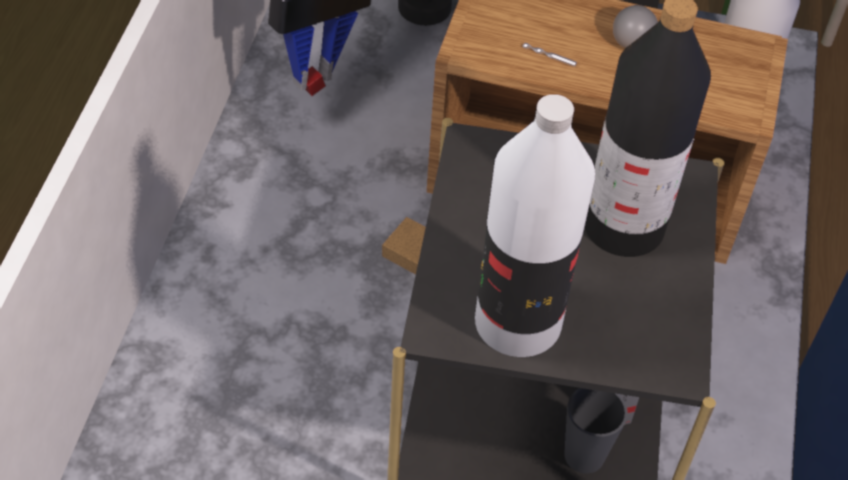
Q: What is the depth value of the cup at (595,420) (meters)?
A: About 1.59 meters.
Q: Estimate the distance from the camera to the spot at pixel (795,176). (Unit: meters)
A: About 1.91 meters.
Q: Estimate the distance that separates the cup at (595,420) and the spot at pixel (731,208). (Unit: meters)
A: About 0.36 meters.
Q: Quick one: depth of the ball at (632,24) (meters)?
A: About 1.65 meters.
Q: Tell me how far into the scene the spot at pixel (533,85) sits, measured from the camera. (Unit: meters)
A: About 1.65 meters.
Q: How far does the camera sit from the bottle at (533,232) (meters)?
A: About 1.17 meters.
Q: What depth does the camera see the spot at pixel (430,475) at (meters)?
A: About 1.58 meters.
